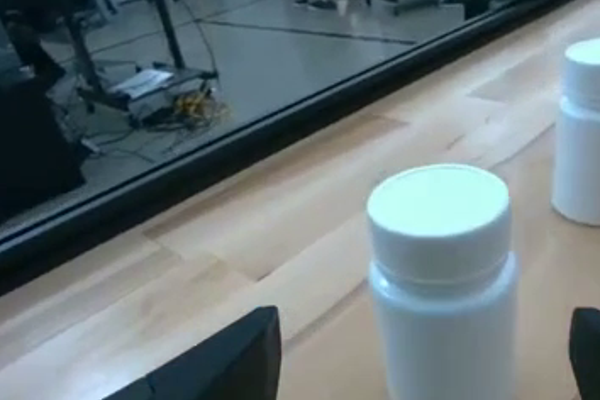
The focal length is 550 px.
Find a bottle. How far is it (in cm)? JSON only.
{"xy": [438, 207], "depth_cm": 13.3}
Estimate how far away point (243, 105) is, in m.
2.884
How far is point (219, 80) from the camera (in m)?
3.308
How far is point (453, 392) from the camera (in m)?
0.149
